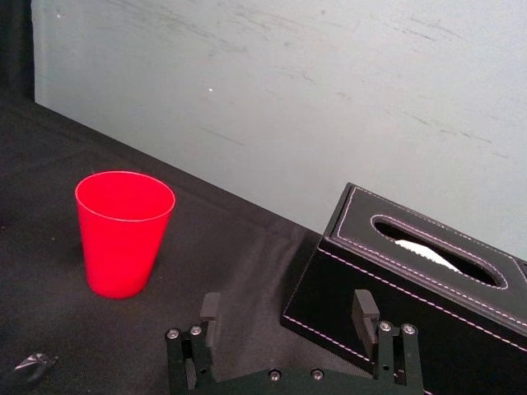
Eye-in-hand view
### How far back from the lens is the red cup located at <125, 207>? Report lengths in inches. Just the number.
10.4

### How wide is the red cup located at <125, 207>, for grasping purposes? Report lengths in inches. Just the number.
2.2

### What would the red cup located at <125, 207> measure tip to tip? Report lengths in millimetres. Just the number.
93

